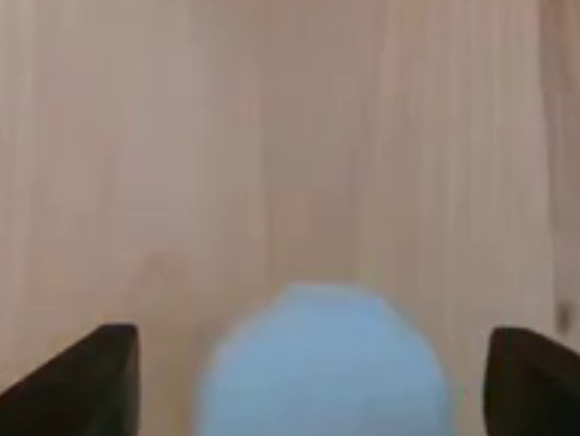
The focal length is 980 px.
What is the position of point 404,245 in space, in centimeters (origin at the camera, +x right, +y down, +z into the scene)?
(1.9, 0.4, 16.4)

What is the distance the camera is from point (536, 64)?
0.559 ft

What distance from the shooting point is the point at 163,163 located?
16.0 centimetres

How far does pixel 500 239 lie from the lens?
6.54 inches

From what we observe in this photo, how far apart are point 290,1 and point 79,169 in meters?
0.046

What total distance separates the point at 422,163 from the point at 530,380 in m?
0.077

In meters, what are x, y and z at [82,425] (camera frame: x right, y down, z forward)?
(-0.017, 0.017, 0.079)

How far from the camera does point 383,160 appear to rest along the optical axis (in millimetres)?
165

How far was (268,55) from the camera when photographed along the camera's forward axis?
0.539ft

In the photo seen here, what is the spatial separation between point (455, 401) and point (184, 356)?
0.147ft

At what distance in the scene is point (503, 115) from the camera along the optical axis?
16.9 cm

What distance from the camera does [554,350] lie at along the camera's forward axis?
10.0 centimetres

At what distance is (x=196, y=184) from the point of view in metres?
0.160

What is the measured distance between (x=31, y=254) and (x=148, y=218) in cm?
2.0

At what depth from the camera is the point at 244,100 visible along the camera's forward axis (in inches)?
6.42

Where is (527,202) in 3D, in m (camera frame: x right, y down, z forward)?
(0.040, -0.003, 0.167)
